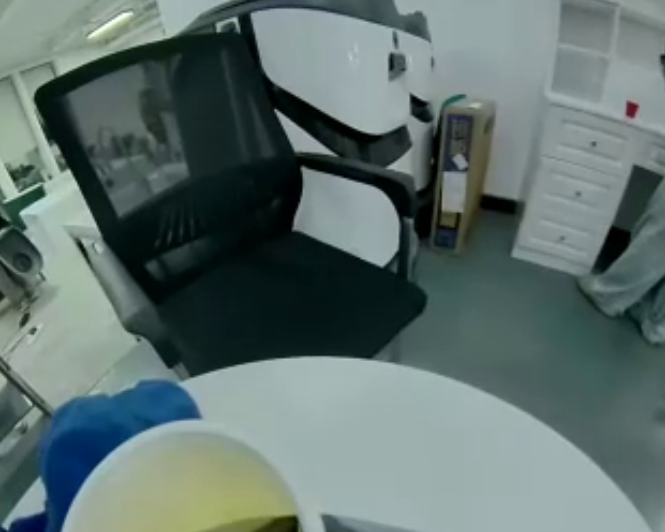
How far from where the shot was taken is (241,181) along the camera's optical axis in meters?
0.743

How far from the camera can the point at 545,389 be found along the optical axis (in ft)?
3.052

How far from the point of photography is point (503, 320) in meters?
1.195

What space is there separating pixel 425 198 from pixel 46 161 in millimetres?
6250

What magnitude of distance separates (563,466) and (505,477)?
0.141ft

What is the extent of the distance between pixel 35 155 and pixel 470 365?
6.834 meters

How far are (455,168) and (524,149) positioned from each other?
723 millimetres

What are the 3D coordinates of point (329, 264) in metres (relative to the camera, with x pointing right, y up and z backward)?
(-0.007, 0.003, -0.772)

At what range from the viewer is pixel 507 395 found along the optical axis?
36.33 inches

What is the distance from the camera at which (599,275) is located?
138.2 centimetres

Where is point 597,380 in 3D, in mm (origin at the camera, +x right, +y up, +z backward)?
(962, -346, -940)

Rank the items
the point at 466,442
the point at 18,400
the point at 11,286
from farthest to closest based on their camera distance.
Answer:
the point at 11,286, the point at 18,400, the point at 466,442

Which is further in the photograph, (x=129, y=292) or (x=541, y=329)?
(x=541, y=329)

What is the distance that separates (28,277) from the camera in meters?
2.073

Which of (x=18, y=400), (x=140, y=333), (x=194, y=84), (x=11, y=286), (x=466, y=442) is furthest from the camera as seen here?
(x=11, y=286)

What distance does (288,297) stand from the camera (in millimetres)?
679

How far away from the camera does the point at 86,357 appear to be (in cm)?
144.6

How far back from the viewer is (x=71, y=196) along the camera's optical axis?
2.701 m

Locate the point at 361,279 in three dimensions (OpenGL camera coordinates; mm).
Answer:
(64, -30, -719)

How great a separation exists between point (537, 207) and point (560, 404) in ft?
2.879

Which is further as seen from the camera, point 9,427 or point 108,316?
point 108,316

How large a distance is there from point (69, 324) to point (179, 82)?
190.7cm

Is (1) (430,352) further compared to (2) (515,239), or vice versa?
(2) (515,239)
